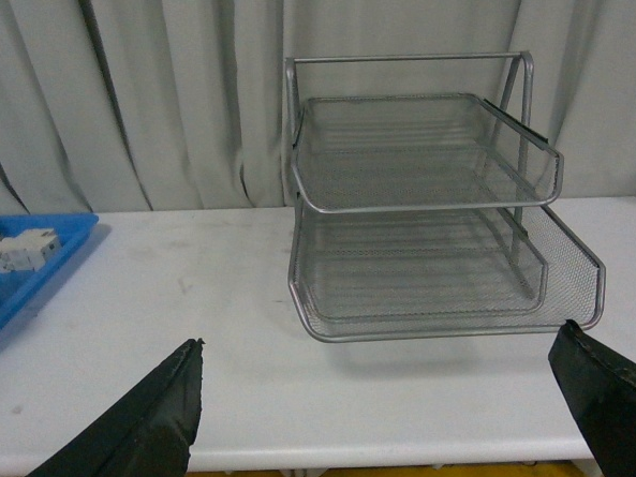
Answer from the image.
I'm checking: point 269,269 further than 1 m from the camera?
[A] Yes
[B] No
[B] No
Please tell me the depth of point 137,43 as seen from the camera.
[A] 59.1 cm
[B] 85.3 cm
[A] 59.1 cm
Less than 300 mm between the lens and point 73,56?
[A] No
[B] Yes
[A] No
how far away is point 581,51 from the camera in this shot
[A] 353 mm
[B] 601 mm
[B] 601 mm
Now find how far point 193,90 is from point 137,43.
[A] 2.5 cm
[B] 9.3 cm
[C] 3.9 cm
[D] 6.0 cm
[B] 9.3 cm
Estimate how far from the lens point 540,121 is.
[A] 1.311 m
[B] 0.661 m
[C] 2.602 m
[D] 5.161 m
[B] 0.661 m
